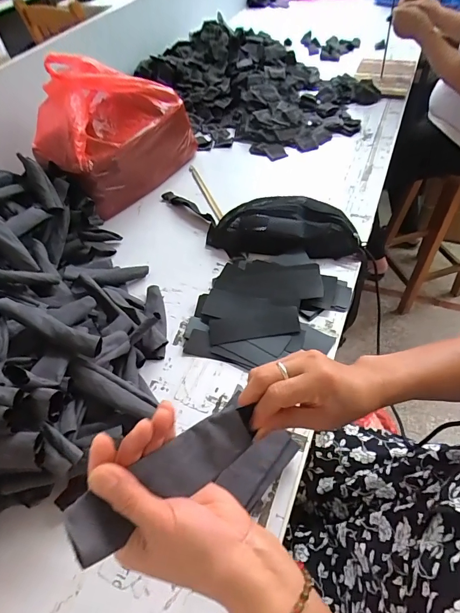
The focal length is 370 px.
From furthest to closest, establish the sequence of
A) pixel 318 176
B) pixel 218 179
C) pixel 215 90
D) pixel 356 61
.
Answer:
pixel 356 61, pixel 215 90, pixel 218 179, pixel 318 176

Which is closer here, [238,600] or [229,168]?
[238,600]

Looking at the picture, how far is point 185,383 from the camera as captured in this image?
1.934 feet

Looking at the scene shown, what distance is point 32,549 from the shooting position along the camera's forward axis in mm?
457

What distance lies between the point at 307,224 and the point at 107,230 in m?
0.423

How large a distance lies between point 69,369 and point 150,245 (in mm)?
385

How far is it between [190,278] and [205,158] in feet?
1.532

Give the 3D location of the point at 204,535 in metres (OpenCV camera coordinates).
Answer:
(-0.017, 0.153, 0.250)

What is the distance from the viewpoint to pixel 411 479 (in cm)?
41.6

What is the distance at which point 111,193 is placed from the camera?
0.808 meters

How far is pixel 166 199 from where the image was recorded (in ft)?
2.958

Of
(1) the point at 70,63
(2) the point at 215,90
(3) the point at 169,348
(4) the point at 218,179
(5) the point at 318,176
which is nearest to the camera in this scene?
(3) the point at 169,348

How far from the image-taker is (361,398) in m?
0.334

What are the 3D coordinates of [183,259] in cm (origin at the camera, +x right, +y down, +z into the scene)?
(-9.5, -9.7, 77.6)

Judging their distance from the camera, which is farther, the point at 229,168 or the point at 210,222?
the point at 229,168

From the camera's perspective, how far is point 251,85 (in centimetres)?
110.3

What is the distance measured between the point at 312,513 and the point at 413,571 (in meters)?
0.308

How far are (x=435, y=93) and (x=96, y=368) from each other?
120.6cm

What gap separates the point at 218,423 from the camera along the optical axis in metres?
0.313

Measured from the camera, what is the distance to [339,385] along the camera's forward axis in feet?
1.027

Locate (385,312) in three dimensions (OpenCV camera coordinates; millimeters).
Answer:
(655, 24, 1570)

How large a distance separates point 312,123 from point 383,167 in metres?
0.256
